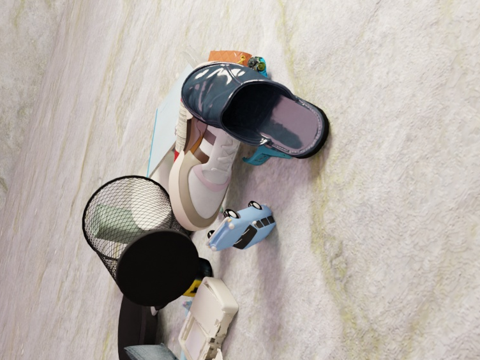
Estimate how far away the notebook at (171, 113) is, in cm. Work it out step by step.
Opposite edges: (190, 64), (147, 176)
Real span parallel to the image plane ≈ 26.0 cm
Span in the image = √((190 - 147)² + (176 - 64)²) = 120 px
Focal length ≈ 590 px
Distance = focal length × real span / span in the image = 590 × 26.0 / 120 = 127.8 cm
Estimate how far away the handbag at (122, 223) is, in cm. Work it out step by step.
Opposite edges: (92, 219), (146, 230)
Real span parallel to the image plane ≈ 12.8 cm
Span in the image = √((146 - 92)² + (230 - 219)²) = 55 px
Distance = focal length × real span / span in the image = 590 × 12.8 / 55 = 137.3 cm
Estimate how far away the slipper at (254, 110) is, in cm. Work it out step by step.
Opposite edges: (187, 76), (323, 144)
Real span parallel to the image plane ≈ 22.8 cm
Span in the image = √((323 - 187)² + (144 - 76)²) = 152 px
Distance = focal length × real span / span in the image = 590 × 22.8 / 152 = 88.5 cm
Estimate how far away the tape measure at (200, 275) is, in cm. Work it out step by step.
Opposite edges: (207, 260), (191, 297)
Real span parallel to the image plane ≈ 7.4 cm
Span in the image = √((207 - 191)² + (297 - 260)²) = 40 px
Distance = focal length × real span / span in the image = 590 × 7.4 / 40 = 109.2 cm
